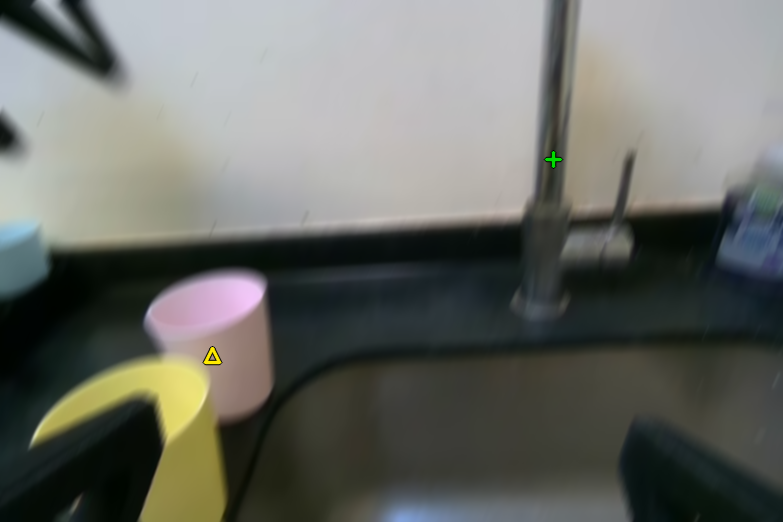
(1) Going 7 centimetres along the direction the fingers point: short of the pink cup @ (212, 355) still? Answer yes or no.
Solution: yes
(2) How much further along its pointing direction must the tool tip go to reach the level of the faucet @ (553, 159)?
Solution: about 29.5 centimetres
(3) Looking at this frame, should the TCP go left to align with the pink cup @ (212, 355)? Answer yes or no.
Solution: yes
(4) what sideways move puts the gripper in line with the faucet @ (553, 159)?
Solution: 12.0 centimetres right
